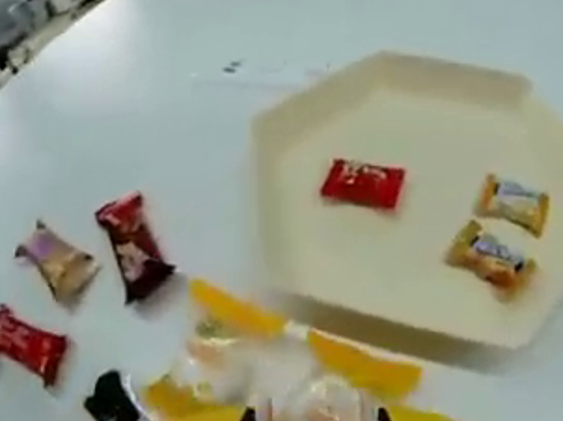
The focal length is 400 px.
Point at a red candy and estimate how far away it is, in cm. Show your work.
Location: (357, 183)
Edge pixels: (329, 177), (399, 190)
Size in the image = √((399 − 329)² + (190 − 177)²) = 71 px
Real size ≈ 4.0 cm
Distance = focal length × real size / size in the image = 400 × 4.0 / 71 = 22.5 cm
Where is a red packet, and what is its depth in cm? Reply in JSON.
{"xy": [146, 269], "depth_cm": 20.6}
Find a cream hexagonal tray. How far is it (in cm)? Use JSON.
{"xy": [455, 123], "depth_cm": 25.2}
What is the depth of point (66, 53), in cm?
48.4
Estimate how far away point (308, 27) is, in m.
0.376
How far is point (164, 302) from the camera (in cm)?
20.8
